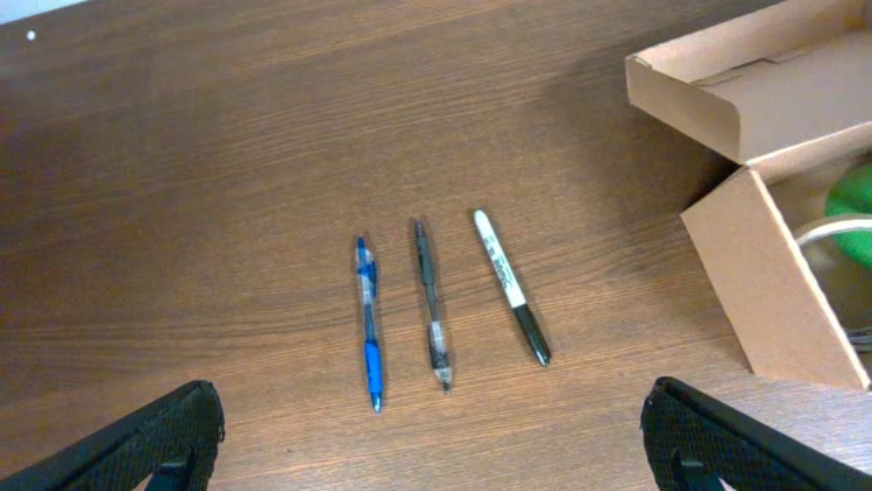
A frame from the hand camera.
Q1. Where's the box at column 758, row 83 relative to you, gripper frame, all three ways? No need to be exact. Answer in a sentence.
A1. Getting the fingertips onto the box at column 758, row 83 requires moving 24 cm to the right, 4 cm up and 28 cm forward.

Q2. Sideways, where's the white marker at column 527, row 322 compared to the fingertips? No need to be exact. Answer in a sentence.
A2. Laterally, the white marker at column 527, row 322 lies away from the gripper tips by 7 cm to the right.

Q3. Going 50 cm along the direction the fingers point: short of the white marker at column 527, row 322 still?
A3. No

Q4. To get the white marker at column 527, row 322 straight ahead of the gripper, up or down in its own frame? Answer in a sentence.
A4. For pointing at the white marker at column 527, row 322, the required vertical shift in the gripper's frame is down.

